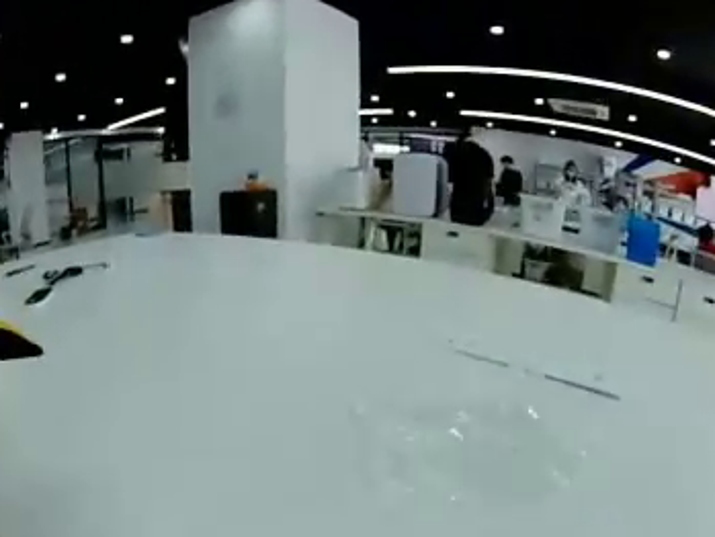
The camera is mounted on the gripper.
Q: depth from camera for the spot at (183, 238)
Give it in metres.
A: 1.57 m.
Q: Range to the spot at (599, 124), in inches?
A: 223 in.
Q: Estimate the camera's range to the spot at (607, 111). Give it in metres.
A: 5.50 m.
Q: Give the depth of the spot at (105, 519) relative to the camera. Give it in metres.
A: 0.24 m.
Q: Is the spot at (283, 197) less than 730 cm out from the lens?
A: Yes.
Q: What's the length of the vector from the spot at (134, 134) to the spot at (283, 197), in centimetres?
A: 423 cm.
